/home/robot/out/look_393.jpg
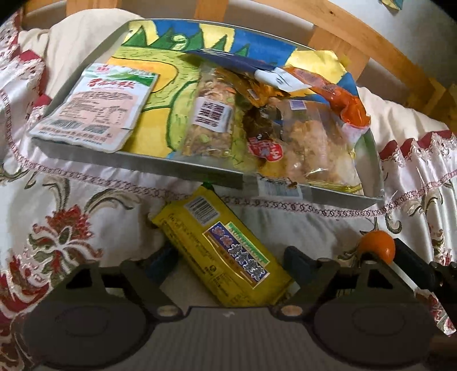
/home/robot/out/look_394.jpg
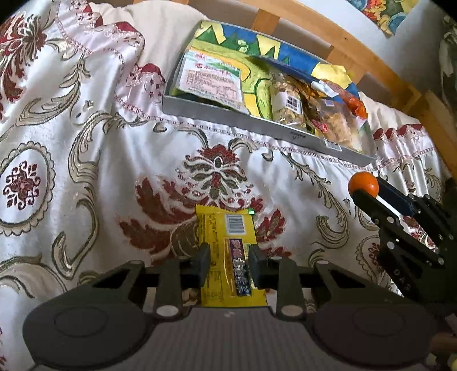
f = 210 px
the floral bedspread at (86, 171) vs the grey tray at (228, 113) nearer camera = The floral bedspread.
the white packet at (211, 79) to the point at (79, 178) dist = 21.5 cm.
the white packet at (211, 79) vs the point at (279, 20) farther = The point at (279, 20).
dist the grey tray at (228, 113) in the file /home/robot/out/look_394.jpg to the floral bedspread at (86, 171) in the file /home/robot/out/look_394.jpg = 17.2 cm.
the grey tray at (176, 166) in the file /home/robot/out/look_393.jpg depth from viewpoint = 15.0 cm.
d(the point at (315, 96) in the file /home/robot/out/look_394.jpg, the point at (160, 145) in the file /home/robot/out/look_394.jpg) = 27.1 cm.
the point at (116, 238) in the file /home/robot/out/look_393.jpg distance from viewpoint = 13.4 cm.
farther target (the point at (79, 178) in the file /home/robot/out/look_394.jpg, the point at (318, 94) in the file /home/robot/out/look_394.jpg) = The point at (318, 94) in the file /home/robot/out/look_394.jpg.
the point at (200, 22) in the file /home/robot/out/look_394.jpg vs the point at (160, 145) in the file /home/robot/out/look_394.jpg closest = The point at (160, 145) in the file /home/robot/out/look_394.jpg.
